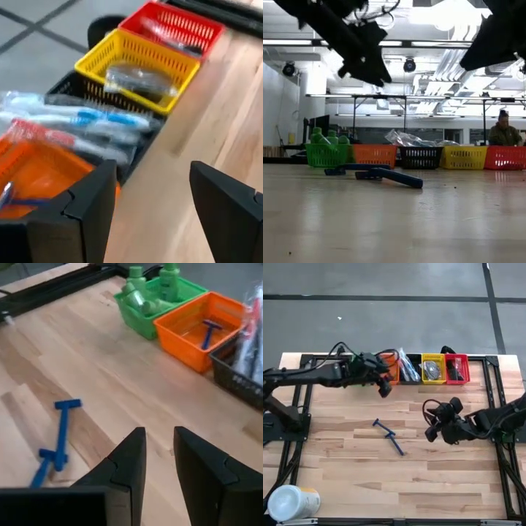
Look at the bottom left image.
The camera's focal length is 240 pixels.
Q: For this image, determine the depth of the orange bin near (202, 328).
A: 45.8 centimetres
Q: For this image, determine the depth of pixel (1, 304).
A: 54.1 centimetres
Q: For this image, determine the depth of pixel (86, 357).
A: 43.4 centimetres
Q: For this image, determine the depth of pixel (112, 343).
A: 45.6 centimetres
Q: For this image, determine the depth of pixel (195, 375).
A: 38.1 centimetres
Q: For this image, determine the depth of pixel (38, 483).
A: 27.5 centimetres
